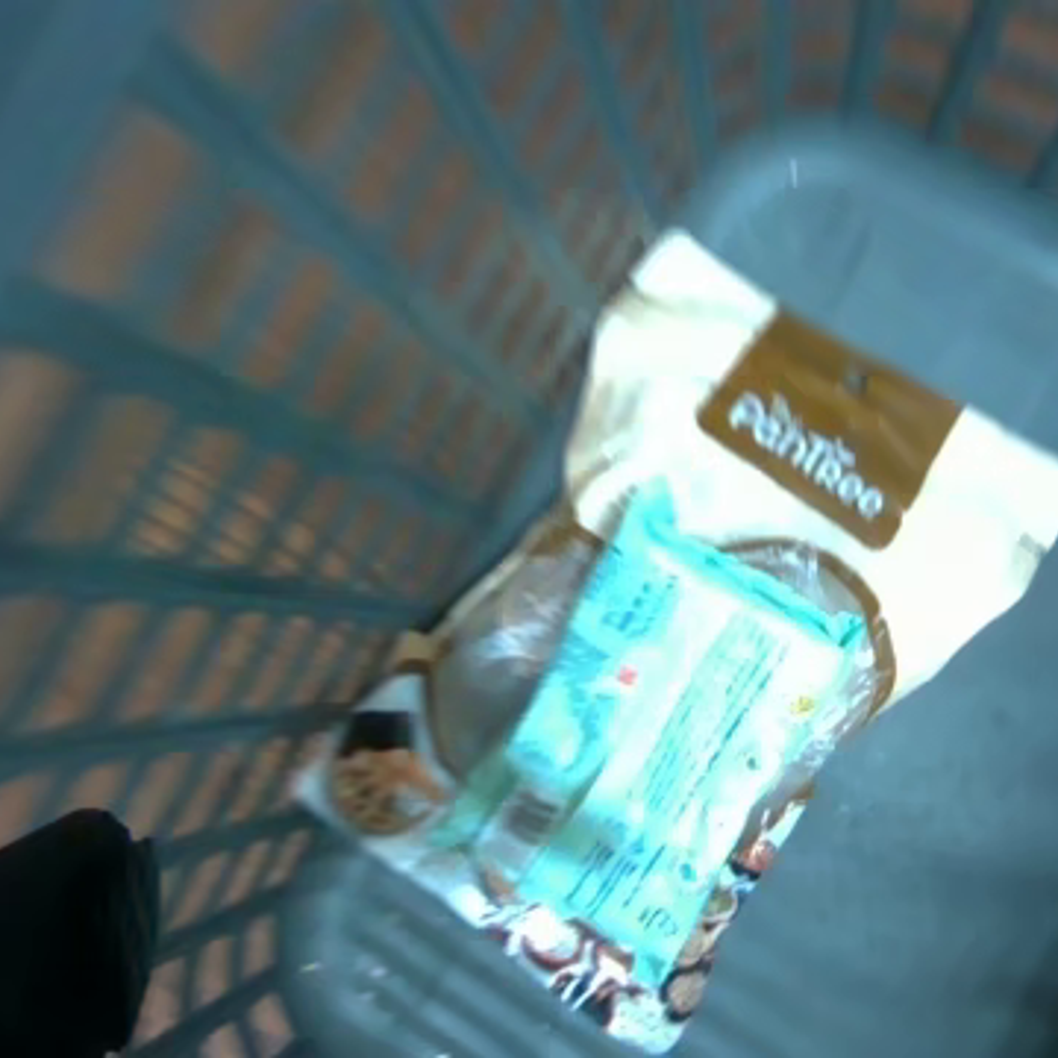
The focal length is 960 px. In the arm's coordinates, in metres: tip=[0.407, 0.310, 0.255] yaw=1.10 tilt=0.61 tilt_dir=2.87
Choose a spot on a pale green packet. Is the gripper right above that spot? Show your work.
Pale green packet: at (650, 745)
Spot straight below the gripper: (674, 740)
Offset right in the picture ≈ -0.007 m
Offset up in the picture ≈ -0.002 m
Picture right, in the arm's axes = (cos(yaw), sin(yaw)) = (cos(1.10), sin(1.10)) = (0.454, 0.891)
Picture up, in the arm's axes = (-sin(yaw), cos(yaw)) = (-0.891, 0.454)
Move = offset right × picture right + offset up × picture up = -0.007 × (0.454, 0.891) + (-0.002) × (-0.891, 0.454) = (-0.001, -0.007) m
New position = tip + move = (0.407, 0.310) + (-0.001, -0.007) = (0.406, 0.303) m
Length of the move = √((-0.001)² + (-0.007)²) = 0.007 m
Lined up (within 0.02 m)? 0.007 < 0.02, so yes
